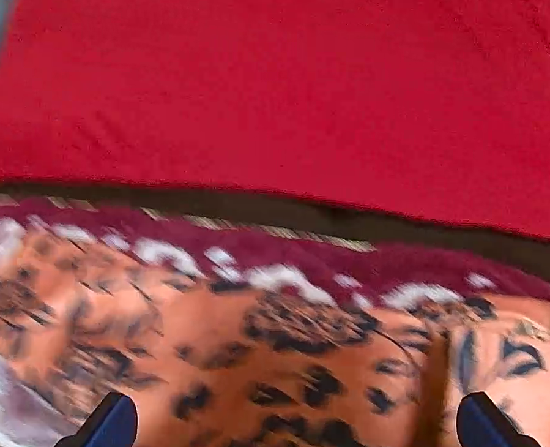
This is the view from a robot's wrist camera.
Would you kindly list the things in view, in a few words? Plain red fabric, orange floral-patterned fabric with a maroon-and-white border, two gripper fingertips
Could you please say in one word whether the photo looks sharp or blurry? Blurry
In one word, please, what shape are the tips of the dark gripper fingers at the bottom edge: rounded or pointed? Rounded
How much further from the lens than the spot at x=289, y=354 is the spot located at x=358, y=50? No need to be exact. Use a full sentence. The difference in camera distance, the spot located at x=358, y=50 minus the spot at x=289, y=354, is 11 centimeters.
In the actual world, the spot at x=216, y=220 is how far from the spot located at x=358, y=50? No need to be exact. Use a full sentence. The straight-line distance between the spot at x=216, y=220 and the spot located at x=358, y=50 is 19 centimeters.
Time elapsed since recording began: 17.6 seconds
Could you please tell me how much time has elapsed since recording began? 17.6 seconds
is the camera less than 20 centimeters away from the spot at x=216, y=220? No
